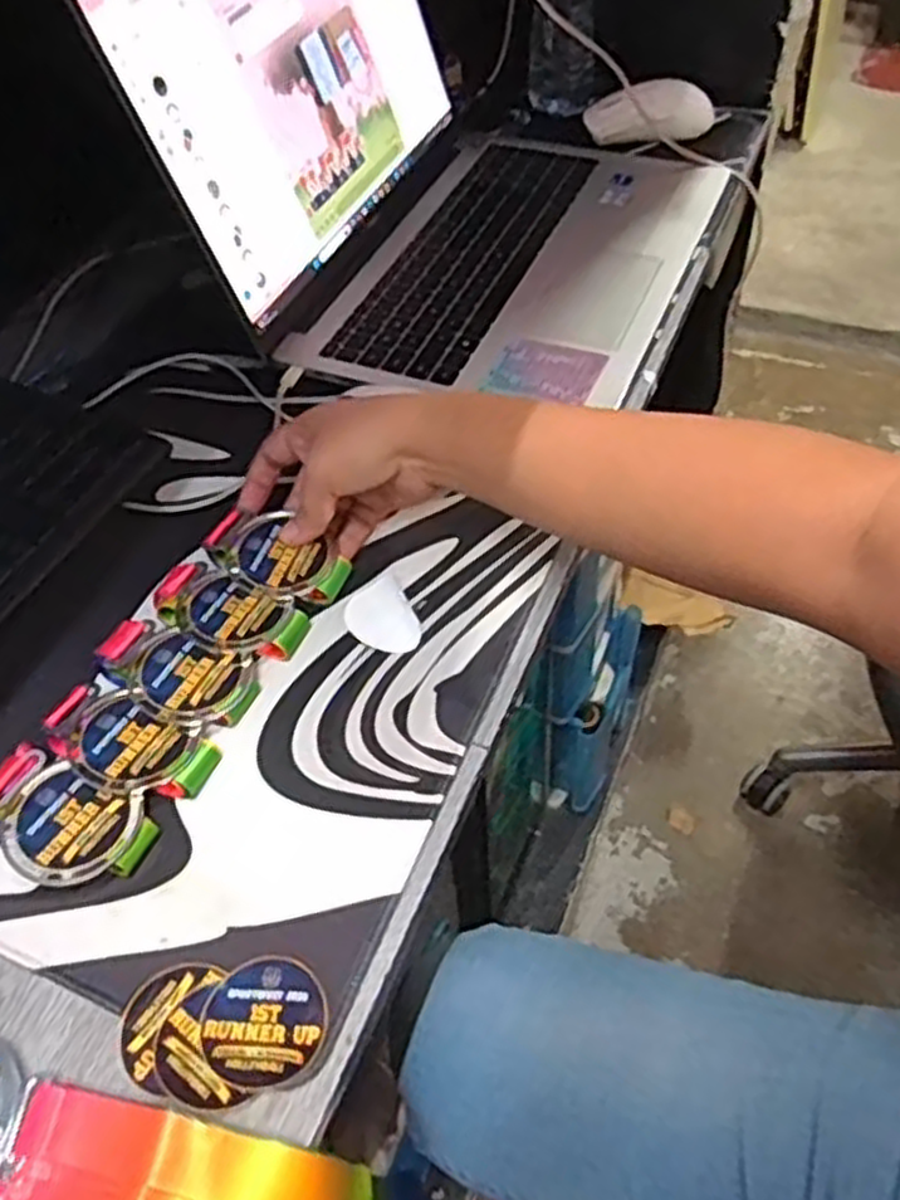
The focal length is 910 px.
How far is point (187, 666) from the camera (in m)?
0.480
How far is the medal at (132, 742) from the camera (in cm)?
46.4
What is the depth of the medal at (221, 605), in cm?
51.2
